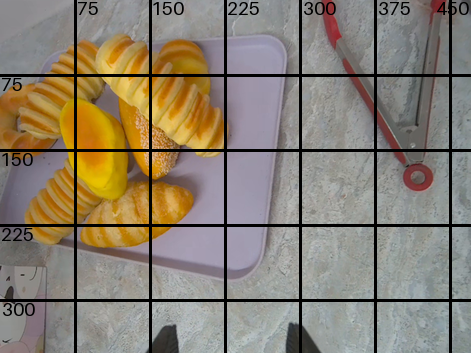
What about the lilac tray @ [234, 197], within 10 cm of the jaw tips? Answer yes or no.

no

